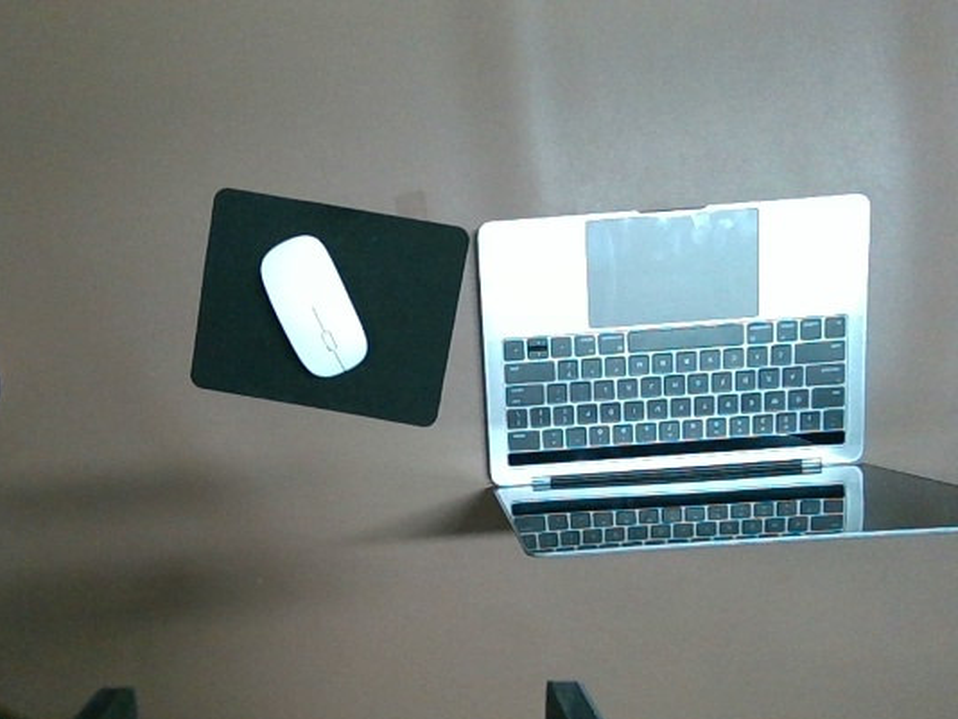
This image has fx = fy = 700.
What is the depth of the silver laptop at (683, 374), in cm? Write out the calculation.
Actual span ≈ 30.2 cm
Endpoints: (486, 389), (863, 362)
Span in pixels = √((863 - 486)² + (389 - 362)²) = 378 px
Depth = focal length · actual span / span in pixels = 700 · 30.2 / 378 = 55.9 cm
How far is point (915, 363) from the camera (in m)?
0.55
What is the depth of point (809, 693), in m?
0.59
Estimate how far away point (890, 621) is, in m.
0.58
